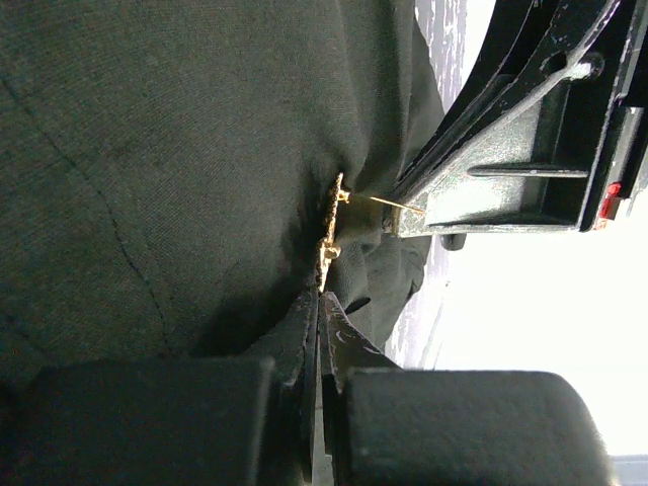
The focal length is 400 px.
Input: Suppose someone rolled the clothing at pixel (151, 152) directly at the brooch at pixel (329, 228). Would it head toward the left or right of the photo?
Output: Right.
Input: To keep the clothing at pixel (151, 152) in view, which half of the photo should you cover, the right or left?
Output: Right.
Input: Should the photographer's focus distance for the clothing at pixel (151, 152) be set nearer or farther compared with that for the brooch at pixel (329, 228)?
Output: Nearer.
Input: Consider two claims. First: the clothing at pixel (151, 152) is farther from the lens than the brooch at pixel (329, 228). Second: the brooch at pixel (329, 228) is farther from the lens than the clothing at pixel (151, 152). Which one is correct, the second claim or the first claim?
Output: The second claim.
